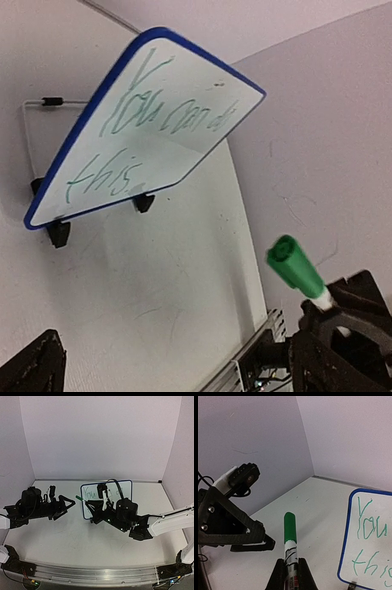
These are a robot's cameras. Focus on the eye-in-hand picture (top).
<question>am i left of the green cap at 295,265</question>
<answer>Yep.</answer>
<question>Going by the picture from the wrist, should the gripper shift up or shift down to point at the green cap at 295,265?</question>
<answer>Up.</answer>
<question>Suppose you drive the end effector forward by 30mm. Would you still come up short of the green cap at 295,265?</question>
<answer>Nope.</answer>
